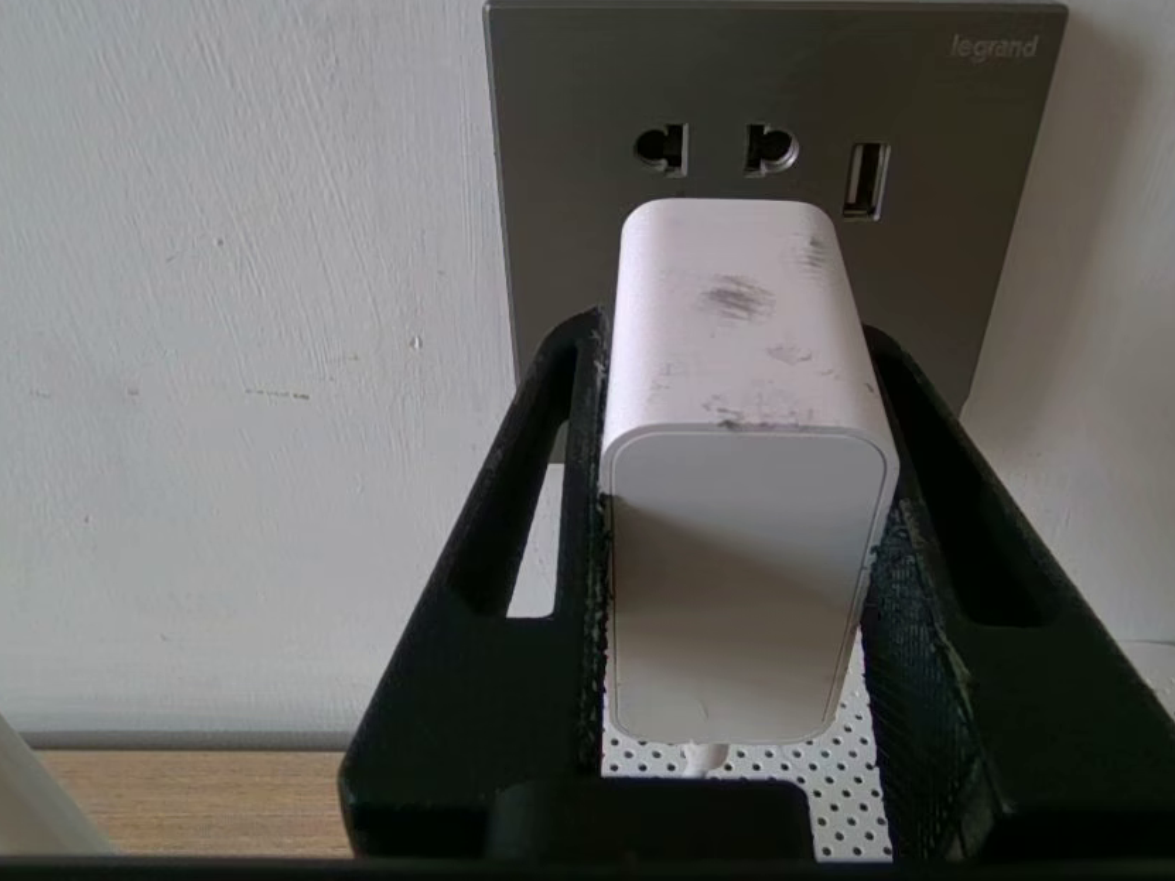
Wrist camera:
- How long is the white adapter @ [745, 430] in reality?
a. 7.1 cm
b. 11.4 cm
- a.
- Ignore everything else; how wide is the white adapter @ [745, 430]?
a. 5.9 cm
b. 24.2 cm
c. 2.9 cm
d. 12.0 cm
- c.
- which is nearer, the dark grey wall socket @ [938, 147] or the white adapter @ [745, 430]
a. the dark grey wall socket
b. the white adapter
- b.
